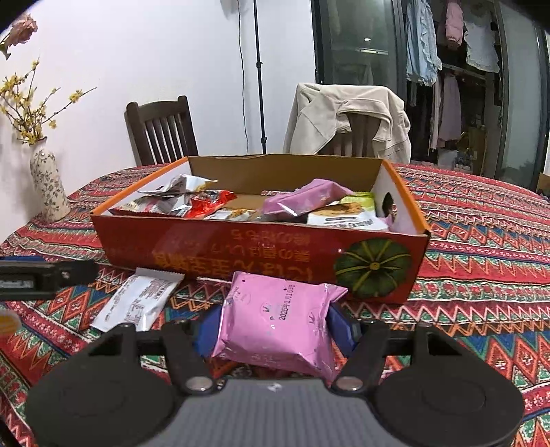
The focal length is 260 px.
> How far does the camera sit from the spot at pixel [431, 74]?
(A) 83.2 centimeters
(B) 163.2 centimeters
B
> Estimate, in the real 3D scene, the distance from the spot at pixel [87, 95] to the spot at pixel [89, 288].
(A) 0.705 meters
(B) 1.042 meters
A
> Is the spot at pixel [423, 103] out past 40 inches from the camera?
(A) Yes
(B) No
A
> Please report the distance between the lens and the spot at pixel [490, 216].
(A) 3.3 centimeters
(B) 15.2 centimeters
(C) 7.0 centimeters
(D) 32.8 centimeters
D
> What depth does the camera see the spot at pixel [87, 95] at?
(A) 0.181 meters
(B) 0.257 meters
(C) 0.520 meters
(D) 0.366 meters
C
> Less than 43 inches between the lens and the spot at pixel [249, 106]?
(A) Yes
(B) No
B
